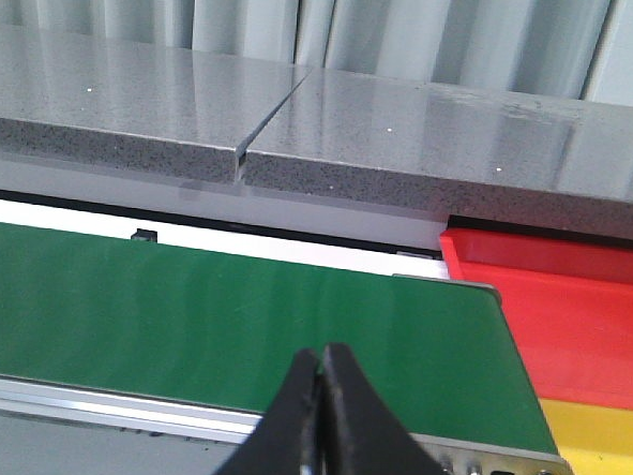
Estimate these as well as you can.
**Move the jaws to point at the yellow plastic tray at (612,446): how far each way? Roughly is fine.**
19 centimetres right, 17 centimetres down.

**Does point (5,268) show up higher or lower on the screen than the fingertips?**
Higher.

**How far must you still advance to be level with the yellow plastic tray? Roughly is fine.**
Around 18 centimetres.

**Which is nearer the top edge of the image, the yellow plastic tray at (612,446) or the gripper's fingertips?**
The gripper's fingertips.

